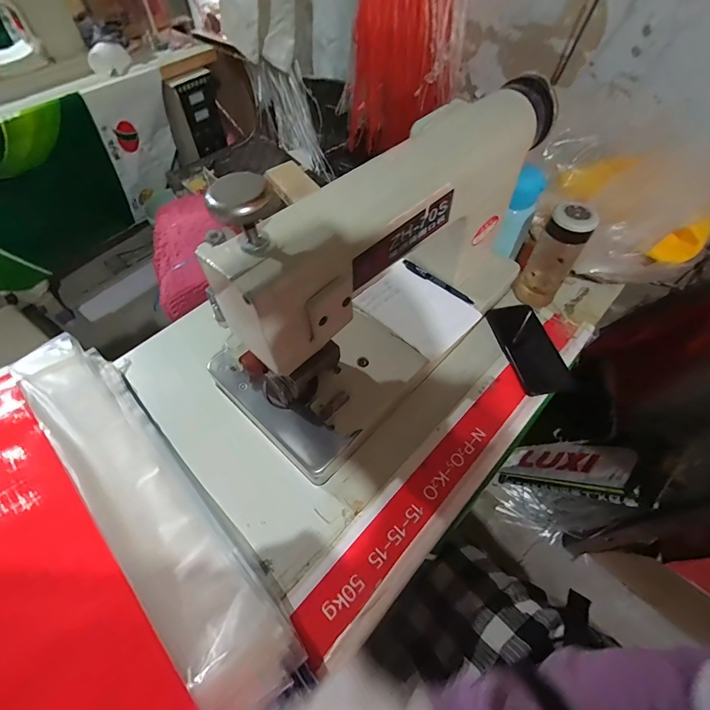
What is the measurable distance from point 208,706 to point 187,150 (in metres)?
1.656

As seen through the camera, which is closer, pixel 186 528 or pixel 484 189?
pixel 186 528

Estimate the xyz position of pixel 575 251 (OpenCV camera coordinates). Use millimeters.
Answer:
(321, -150, 555)

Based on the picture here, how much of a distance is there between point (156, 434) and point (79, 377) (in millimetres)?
150

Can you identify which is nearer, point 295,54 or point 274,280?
point 274,280

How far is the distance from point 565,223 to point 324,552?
541mm

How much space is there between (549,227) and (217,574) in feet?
2.049

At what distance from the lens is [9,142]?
41.90 inches

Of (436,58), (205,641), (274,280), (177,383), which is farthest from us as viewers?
(436,58)

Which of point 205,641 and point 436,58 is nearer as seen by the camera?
point 205,641

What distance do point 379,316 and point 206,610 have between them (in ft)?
1.377

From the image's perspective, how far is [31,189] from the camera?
1206mm

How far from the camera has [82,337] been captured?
4.652ft

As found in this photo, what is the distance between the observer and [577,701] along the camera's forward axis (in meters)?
0.285

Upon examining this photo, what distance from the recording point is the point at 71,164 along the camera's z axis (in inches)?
48.85

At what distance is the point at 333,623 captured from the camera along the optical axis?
1.382 ft

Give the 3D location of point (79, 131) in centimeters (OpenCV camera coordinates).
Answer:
(-86.8, -70.4, 120.0)

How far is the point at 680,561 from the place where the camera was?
0.742m

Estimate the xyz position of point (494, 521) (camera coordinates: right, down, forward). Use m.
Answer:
(0.398, 0.477, 1.091)

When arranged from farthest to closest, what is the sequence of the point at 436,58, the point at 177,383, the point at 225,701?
the point at 436,58 > the point at 177,383 > the point at 225,701

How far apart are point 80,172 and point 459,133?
1339mm

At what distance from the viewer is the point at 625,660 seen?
0.993ft

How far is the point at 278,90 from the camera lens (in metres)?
1.361
